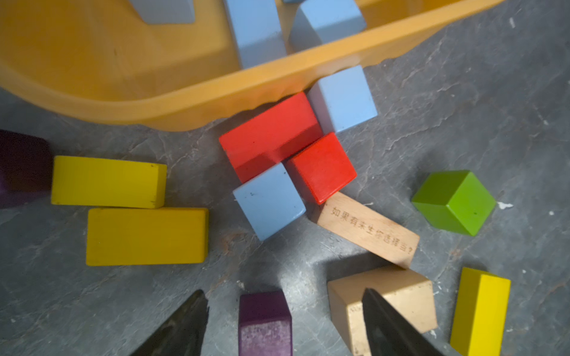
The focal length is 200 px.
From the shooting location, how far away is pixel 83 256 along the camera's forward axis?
0.116 metres

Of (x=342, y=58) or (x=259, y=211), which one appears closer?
(x=342, y=58)

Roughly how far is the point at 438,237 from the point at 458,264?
3.0 centimetres

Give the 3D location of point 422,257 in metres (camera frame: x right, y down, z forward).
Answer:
(0.109, 0.059, 0.160)

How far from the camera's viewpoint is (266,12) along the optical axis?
12.0 centimetres

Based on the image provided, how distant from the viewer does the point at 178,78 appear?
0.407 ft

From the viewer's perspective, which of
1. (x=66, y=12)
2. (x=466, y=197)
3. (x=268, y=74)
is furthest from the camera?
(x=466, y=197)

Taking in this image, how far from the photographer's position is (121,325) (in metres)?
0.120

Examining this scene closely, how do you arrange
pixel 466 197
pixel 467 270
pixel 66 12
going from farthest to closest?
pixel 467 270, pixel 466 197, pixel 66 12

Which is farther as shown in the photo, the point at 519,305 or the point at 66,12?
the point at 519,305

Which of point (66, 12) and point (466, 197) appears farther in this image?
point (466, 197)

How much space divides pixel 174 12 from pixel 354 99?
11.5 centimetres

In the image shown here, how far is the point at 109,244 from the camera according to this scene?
10.7cm

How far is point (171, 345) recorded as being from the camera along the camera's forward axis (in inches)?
2.53

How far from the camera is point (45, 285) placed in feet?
0.370

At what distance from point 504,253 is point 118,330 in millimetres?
298

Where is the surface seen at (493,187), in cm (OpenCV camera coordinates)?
(18.0, 0.8, 17.4)

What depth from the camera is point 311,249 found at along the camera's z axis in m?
0.143

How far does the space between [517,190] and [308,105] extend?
8.09 inches

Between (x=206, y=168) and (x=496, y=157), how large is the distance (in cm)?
23.9

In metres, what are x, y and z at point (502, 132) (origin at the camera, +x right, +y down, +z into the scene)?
(0.189, -0.037, 0.176)

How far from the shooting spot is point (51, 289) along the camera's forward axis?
0.113 metres

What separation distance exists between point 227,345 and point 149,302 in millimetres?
56
